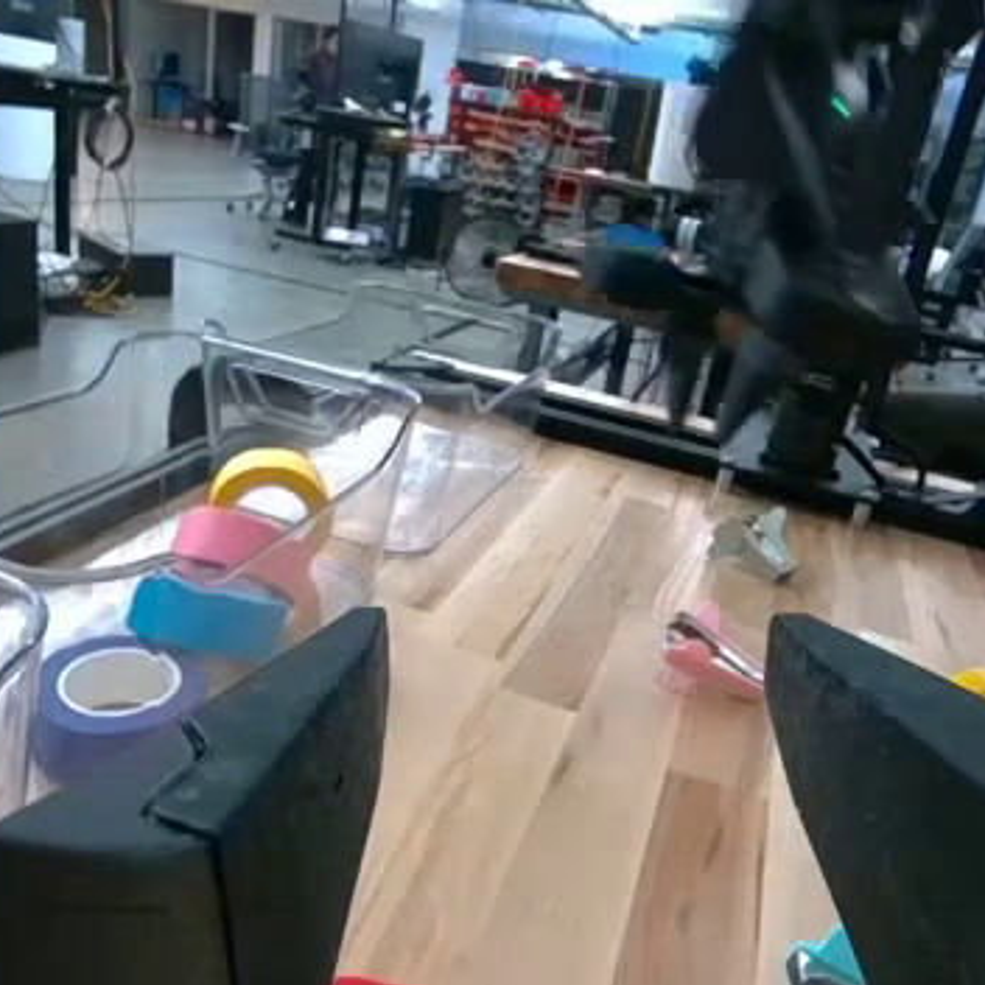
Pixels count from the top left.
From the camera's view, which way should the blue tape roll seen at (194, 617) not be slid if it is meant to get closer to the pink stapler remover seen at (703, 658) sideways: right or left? left
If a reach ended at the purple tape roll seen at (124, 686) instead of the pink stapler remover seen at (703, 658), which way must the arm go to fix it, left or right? right
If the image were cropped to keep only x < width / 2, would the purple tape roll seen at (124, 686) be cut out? no
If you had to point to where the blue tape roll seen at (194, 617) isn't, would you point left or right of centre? right
